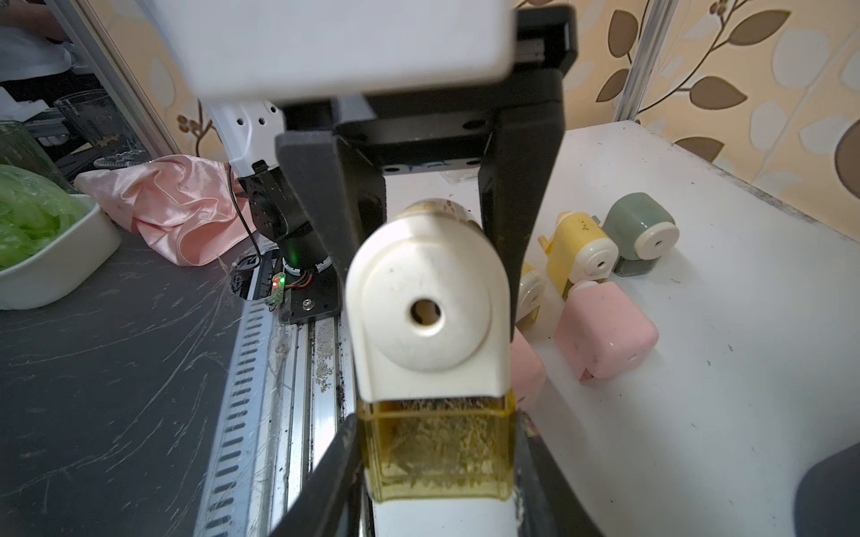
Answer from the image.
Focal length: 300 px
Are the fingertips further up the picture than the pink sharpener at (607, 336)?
No

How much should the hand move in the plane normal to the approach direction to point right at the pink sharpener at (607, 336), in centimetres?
Right: 14.0 centimetres, down: 7.6 centimetres

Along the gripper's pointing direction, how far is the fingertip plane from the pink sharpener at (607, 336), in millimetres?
139 millimetres

